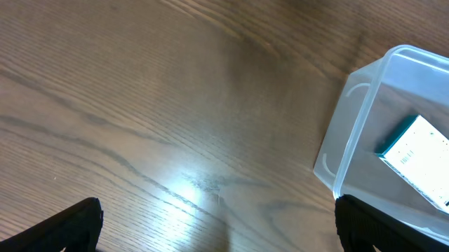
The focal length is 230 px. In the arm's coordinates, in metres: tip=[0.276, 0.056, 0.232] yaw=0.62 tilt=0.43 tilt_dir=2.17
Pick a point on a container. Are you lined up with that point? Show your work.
Container: at (396, 88)
Spot straight below the gripper: (224, 145)
Offset right in the picture: about 0.253 m
Offset up in the picture: about 0.085 m
Picture right, in the arm's axes = (cos(yaw), sin(yaw)) = (cos(0.62), sin(0.62)) = (0.814, 0.581)
Picture up, in the arm's axes = (-sin(yaw), cos(yaw)) = (-0.581, 0.814)
Move = offset right * picture right + offset up * picture up = 0.253 * (0.814, 0.581) + 0.085 * (-0.581, 0.814) = (0.157, 0.216) m
Goal = tip + move = (0.276, 0.056) + (0.157, 0.216) = (0.433, 0.272) m
Distance to move = sqrt(0.157^2 + 0.216^2) = 0.267 m
Lined up (within 0.02 m)? 0.267 >= 0.02, so no
